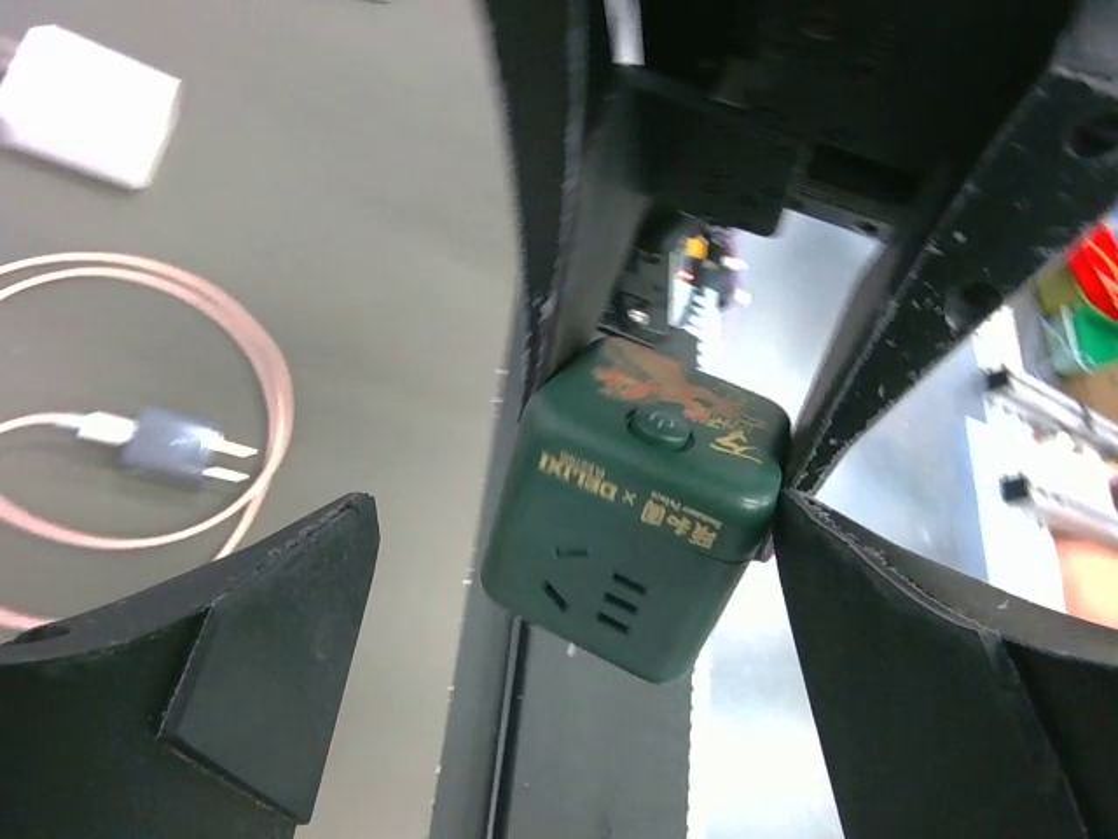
from the camera's view, the cube at pixel (638, 516) is, relative to the plug at pixel (175, 446), on the right.
the depth move for the plug at pixel (175, 446) to reach the cube at pixel (638, 516), relative to the camera, is closer
